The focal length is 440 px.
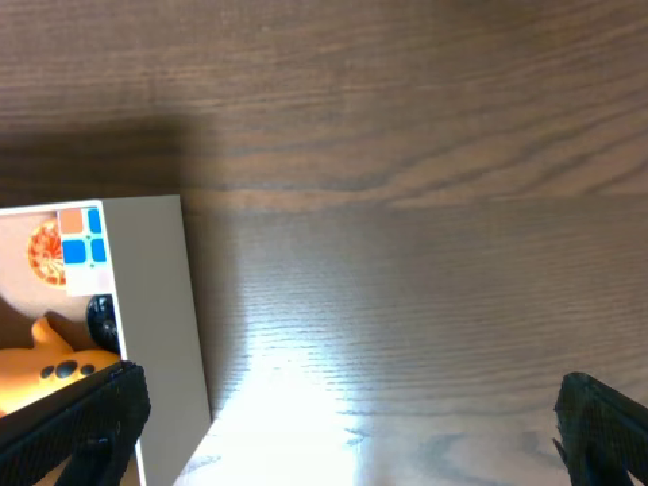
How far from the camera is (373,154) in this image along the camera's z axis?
0.32 m

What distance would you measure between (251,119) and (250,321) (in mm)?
153

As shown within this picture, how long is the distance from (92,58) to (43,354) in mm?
220

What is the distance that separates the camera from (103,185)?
34.1 centimetres

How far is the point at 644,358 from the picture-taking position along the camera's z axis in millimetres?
315

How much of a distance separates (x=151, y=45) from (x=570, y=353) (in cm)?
38.6

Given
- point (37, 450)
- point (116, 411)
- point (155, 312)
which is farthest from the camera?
point (155, 312)

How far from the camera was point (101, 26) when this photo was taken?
327 mm

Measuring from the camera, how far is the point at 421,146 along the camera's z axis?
0.31 m

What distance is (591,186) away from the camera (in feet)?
1.00

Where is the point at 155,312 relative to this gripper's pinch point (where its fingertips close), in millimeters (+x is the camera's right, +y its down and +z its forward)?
(-111, 10, 189)

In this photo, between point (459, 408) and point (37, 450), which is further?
point (459, 408)

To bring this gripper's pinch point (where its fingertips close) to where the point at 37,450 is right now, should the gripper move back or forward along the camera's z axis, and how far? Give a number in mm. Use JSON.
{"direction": "back", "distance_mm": 26}

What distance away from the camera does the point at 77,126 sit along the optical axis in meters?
0.34

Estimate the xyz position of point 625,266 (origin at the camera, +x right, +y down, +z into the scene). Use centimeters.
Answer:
(22.2, 1.7, 30.8)

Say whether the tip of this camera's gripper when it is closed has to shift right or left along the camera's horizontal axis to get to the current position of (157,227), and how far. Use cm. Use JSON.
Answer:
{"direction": "left", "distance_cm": 11.5}

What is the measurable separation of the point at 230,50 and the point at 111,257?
0.17 metres

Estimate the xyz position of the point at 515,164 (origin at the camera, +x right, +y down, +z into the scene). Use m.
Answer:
(0.138, -0.057, 0.308)

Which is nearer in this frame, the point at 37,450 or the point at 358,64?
the point at 37,450

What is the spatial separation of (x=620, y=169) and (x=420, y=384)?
216 mm

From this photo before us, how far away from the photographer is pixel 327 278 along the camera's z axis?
0.33m

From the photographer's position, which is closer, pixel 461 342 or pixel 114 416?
pixel 114 416

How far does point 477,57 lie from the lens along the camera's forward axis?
0.992 ft

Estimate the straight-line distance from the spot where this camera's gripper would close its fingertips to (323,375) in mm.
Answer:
257

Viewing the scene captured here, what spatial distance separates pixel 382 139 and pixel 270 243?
113mm

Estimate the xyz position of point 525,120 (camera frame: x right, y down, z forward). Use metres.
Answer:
(0.144, -0.087, 0.304)

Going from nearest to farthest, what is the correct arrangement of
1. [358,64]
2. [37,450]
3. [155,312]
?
[37,450], [155,312], [358,64]
